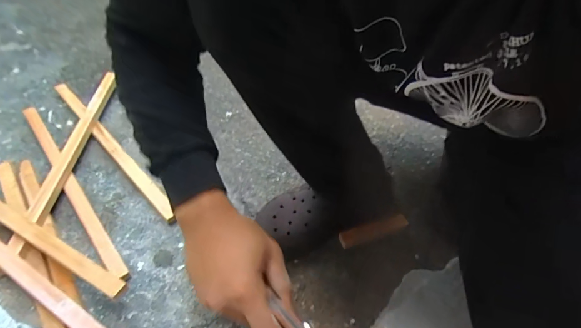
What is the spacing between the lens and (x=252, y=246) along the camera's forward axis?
13.74 inches

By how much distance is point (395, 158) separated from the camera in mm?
787

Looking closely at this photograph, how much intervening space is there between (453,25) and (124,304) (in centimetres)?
57.8

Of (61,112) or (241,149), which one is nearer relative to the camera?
(241,149)

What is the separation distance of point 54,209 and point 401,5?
680 millimetres

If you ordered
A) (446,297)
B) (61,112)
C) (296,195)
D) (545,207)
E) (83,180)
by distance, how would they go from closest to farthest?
(545,207) < (446,297) < (296,195) < (83,180) < (61,112)

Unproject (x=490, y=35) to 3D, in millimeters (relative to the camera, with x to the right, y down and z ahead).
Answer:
(120, -77, 213)

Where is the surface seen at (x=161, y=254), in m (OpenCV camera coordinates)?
(-0.223, 0.156, 0.614)

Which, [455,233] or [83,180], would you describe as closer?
[455,233]

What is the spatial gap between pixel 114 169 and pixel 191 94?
42.6cm

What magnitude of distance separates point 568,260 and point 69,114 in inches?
38.98

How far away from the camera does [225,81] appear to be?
0.922 m

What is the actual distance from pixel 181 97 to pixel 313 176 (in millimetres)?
238

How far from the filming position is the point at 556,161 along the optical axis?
34.1 cm

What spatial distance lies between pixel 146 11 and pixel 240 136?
0.438 metres

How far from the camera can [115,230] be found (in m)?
0.643

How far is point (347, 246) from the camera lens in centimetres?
60.6

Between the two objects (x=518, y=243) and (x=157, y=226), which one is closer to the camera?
(x=518, y=243)

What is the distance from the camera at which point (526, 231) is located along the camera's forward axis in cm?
35.0

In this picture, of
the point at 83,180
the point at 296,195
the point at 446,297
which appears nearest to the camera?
the point at 446,297

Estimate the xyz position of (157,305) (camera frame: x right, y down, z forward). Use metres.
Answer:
(-0.207, 0.221, 0.554)

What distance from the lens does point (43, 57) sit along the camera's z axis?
1.066m

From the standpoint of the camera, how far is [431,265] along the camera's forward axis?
589mm
